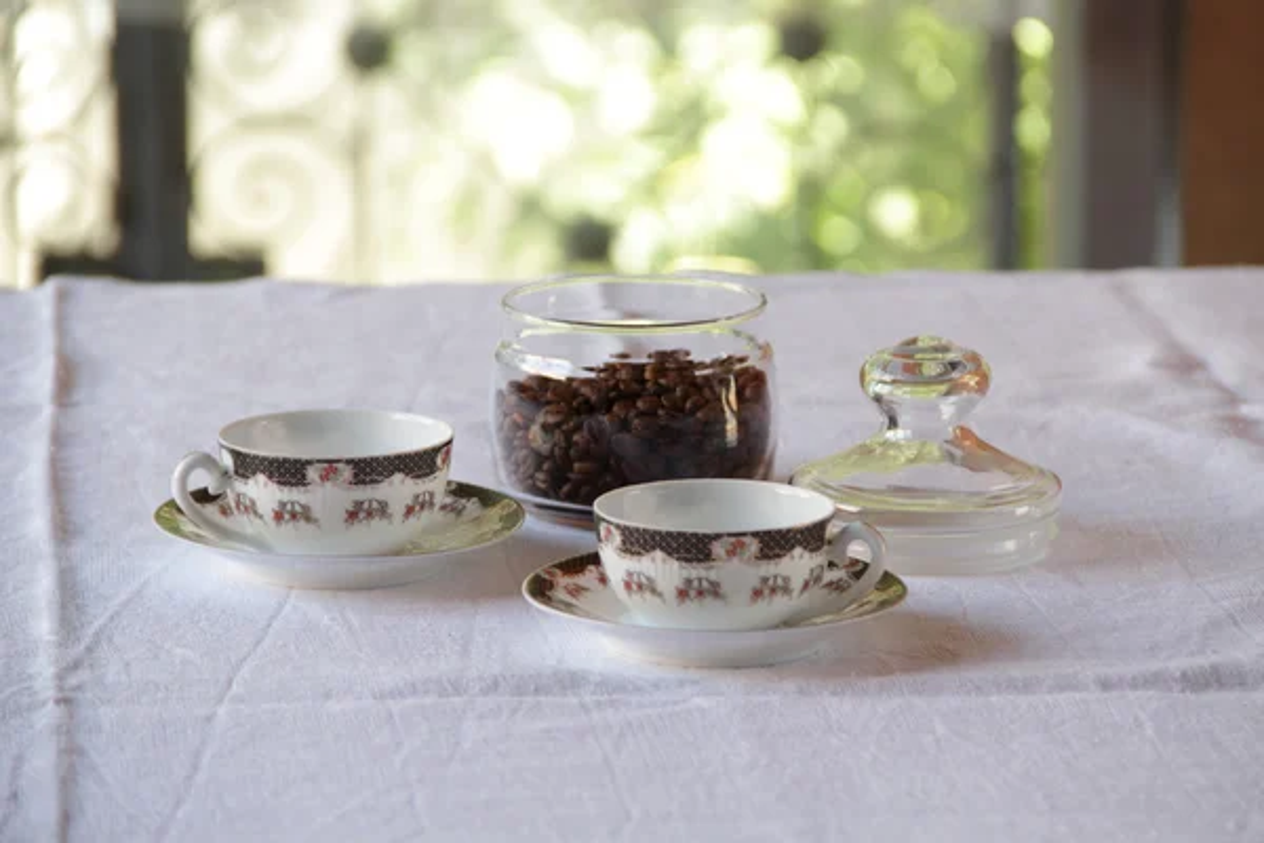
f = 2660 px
### Camera-to-saucer near x=696, y=650 range?
It's roughly 37.0 inches from the lens.

### Camera-to-glass lid range?
It's roughly 42.6 inches from the lens.

### Camera-to-jar rim range?
It's roughly 42.8 inches from the lens.

### Camera-to-point x=1096, y=454 range?
It's roughly 49.5 inches from the lens.

### Camera-to-teacup near x=727, y=553 range?
It's roughly 36.8 inches from the lens.

### Camera-to-glass jar range?
It's roughly 42.9 inches from the lens.

